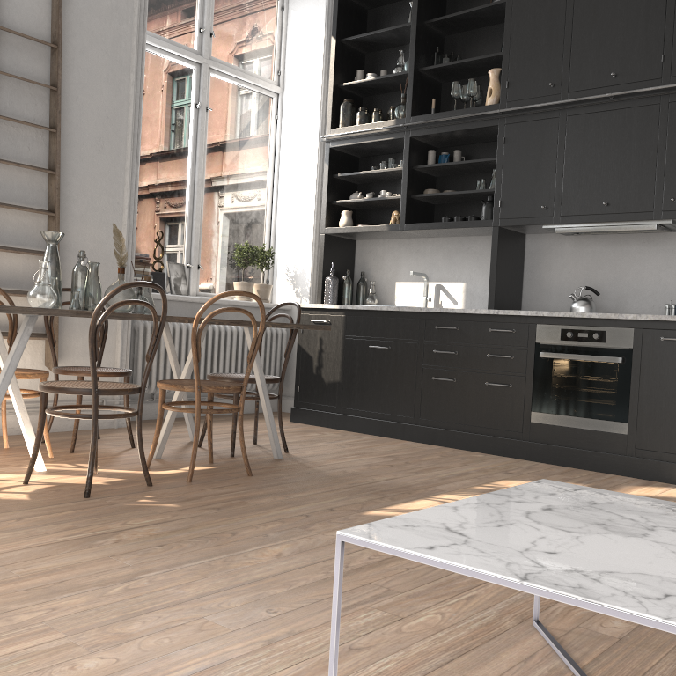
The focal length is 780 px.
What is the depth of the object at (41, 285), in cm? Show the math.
Edges: (41, 260), (42, 307)
Actual size: about 22.0 cm
Size in pixels = sqrt((42 - 41)^2 + (307 - 260)^2) = 47 px
Distance = focal length * actual size / size in pixels = 780 * 22.0 / 47 = 365.1 cm
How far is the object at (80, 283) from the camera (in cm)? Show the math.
Edges: (82, 250), (76, 309)
Actual size: about 30.0 cm
Size in pixels = sqrt((82 - 76)^2 + (309 - 250)^2) = 59 px
Distance = focal length * actual size / size in pixels = 780 * 30.0 / 59 = 396.6 cm
